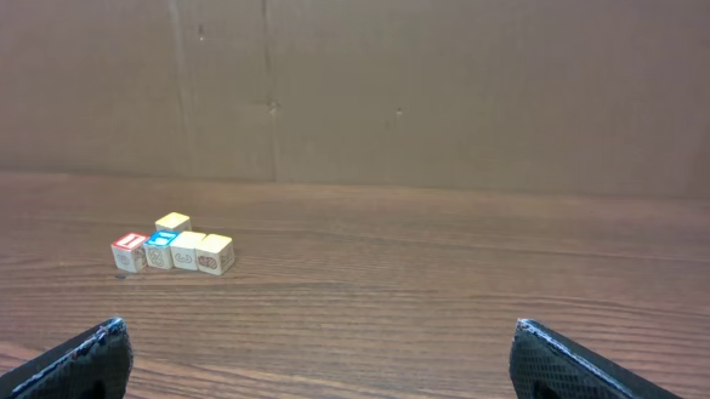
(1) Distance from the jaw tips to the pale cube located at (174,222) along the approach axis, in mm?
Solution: 343 mm.
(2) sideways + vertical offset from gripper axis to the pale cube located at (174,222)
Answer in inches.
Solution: 7 in to the left, 6 in down.
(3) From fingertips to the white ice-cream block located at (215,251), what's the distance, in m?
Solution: 0.34 m.
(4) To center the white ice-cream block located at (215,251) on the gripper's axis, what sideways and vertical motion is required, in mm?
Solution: 110 mm to the left, 155 mm down.
